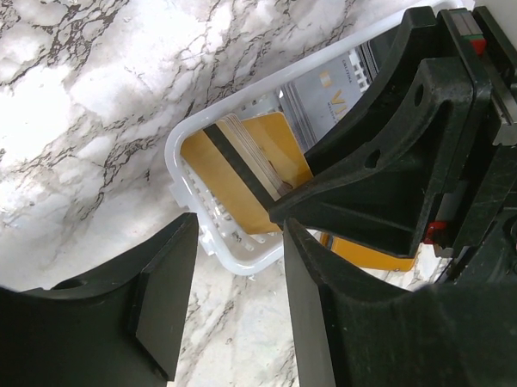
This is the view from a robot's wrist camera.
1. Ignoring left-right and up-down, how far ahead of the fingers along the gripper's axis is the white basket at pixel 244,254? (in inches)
About 1.3 in
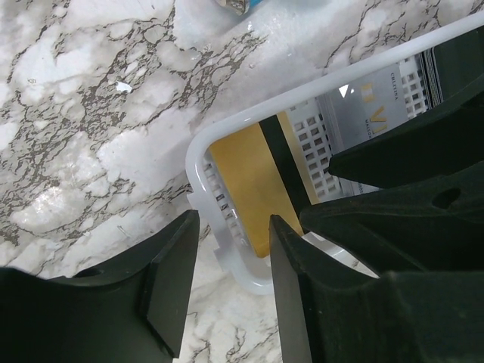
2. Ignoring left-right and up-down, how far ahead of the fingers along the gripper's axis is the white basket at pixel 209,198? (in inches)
About 0.6 in
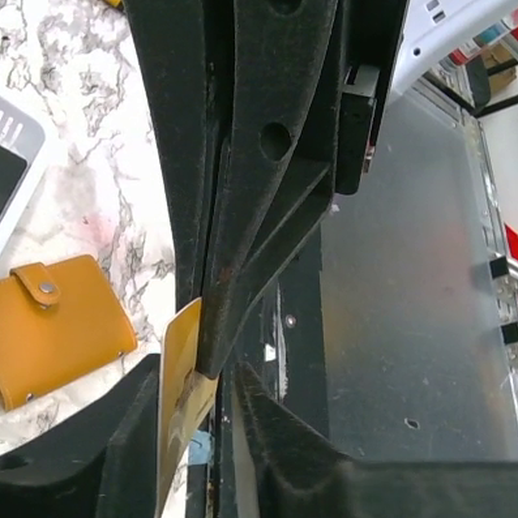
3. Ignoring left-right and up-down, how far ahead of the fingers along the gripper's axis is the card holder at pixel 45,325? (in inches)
About 5.1 in
